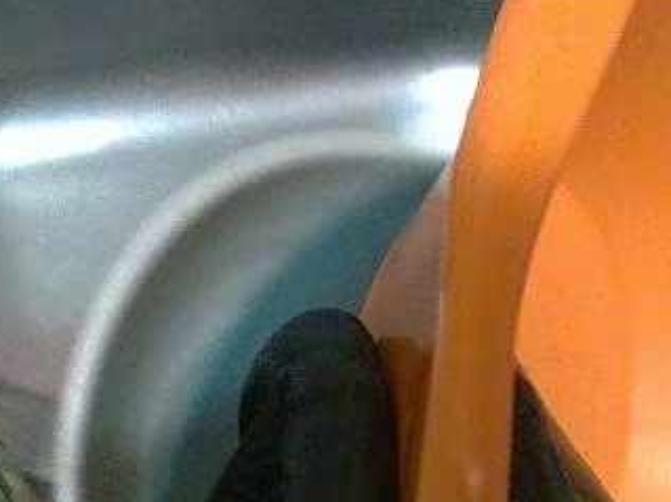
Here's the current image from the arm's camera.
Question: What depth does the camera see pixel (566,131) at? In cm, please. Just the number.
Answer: 6.5

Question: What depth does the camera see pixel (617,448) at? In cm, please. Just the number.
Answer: 16.4

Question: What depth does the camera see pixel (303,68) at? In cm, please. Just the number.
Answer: 29.7

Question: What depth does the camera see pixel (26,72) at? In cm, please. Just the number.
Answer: 26.3

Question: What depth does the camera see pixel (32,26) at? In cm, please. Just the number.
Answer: 25.8

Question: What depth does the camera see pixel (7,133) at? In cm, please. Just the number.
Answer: 26.5

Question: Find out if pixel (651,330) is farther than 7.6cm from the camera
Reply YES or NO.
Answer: YES.

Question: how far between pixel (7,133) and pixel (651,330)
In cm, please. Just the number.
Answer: 20.0

